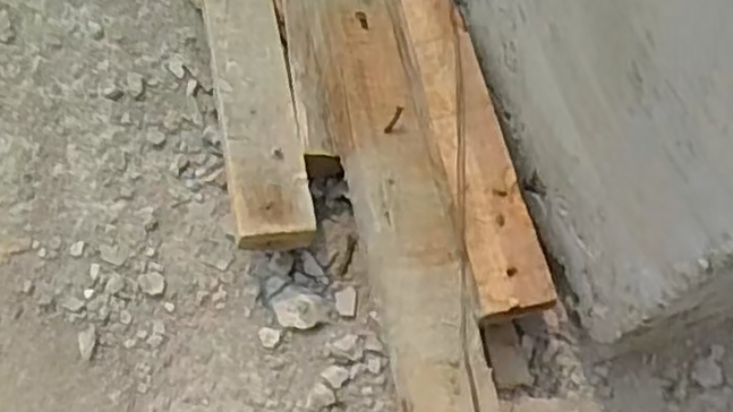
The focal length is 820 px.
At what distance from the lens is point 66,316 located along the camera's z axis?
1.974 feet

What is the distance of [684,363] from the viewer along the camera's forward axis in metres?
0.614

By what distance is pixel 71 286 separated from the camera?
2.006 feet

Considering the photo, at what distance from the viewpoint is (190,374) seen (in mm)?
591

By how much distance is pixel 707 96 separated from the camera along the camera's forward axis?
1.246 feet

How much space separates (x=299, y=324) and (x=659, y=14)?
33.2cm

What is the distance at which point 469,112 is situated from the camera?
1.890 ft

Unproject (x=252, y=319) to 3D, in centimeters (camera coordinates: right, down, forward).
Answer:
(-8.5, 8.5, 60.7)

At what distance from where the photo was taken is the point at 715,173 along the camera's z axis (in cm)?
39.0

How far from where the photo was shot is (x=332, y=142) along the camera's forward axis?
61.2cm

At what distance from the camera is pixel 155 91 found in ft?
2.263

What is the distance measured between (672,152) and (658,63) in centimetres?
4.5

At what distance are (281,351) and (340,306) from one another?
0.055 meters

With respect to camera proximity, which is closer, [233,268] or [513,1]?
[513,1]

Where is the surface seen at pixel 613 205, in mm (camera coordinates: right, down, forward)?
(143, -1, 489)

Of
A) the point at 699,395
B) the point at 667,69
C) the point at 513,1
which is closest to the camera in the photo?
the point at 667,69

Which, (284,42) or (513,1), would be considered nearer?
(513,1)

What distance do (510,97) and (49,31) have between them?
41.3 cm

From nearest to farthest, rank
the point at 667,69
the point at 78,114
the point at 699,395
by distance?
1. the point at 667,69
2. the point at 699,395
3. the point at 78,114

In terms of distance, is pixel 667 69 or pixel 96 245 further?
pixel 96 245

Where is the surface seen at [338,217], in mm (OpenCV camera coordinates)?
(-23, 9, 645)

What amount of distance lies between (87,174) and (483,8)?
33.9 centimetres

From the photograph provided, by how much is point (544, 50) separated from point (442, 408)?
23.1cm
